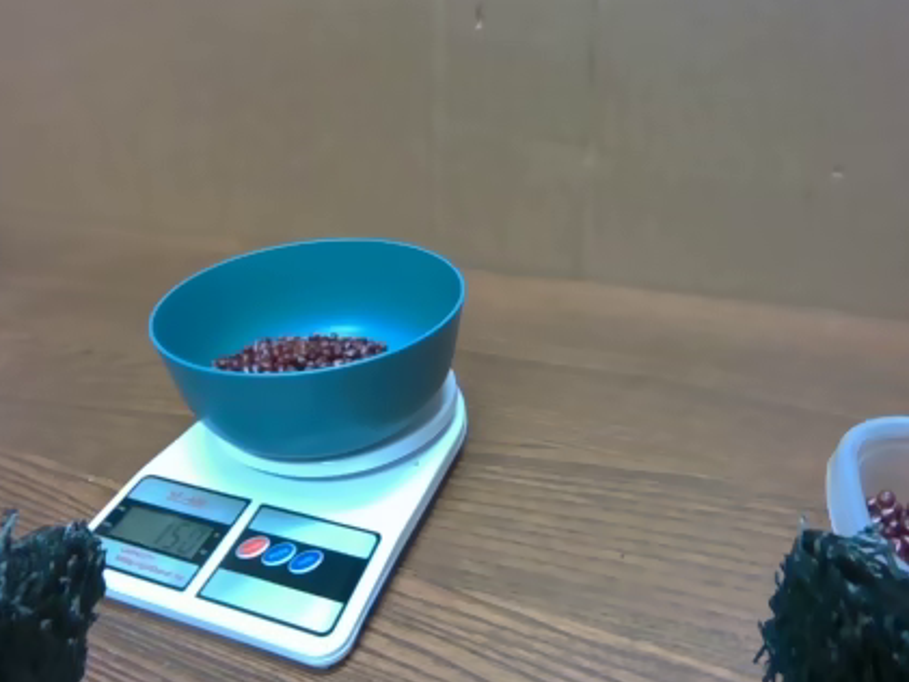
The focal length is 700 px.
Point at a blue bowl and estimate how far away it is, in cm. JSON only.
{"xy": [376, 290], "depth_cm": 45.2}
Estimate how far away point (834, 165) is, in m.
0.53
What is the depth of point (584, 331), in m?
0.55
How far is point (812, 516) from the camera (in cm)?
35.6
